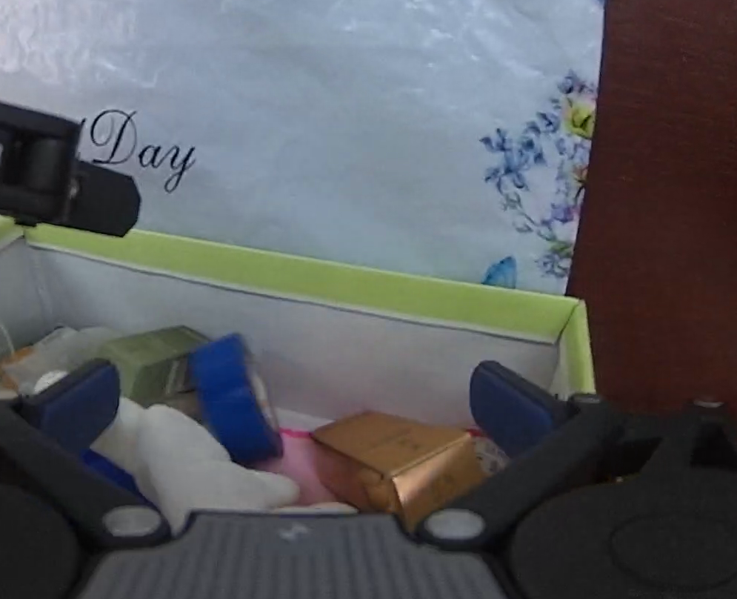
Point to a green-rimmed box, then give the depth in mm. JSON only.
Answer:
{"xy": [364, 279], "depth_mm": 217}

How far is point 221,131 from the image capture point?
0.206 metres

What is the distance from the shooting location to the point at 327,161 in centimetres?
20.5

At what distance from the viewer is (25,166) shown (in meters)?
0.089

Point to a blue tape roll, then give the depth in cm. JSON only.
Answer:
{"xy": [232, 402], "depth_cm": 20.3}

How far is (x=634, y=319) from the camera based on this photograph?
0.213 meters

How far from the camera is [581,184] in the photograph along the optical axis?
19.1cm

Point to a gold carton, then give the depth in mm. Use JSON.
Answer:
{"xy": [394, 459], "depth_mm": 173}

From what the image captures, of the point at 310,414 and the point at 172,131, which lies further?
the point at 310,414

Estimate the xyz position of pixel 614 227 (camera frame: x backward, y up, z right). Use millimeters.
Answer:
(-196, 25, 95)

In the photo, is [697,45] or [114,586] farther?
[697,45]

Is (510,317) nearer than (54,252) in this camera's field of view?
Yes

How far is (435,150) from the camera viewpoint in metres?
0.195

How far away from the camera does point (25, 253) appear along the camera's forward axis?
25.4 centimetres

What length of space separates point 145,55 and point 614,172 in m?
0.191

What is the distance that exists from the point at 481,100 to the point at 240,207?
106 millimetres

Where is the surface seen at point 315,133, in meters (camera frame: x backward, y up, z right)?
(-0.200, 0.062, -0.019)

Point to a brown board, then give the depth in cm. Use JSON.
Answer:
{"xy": [735, 193], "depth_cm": 17.8}

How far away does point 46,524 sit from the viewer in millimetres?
52

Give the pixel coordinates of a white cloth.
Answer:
(202, 454)

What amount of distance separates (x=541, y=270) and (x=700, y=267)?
0.229 feet

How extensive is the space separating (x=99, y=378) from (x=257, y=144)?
0.124 meters

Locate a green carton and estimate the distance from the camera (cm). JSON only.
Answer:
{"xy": [158, 359], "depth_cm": 21.9}
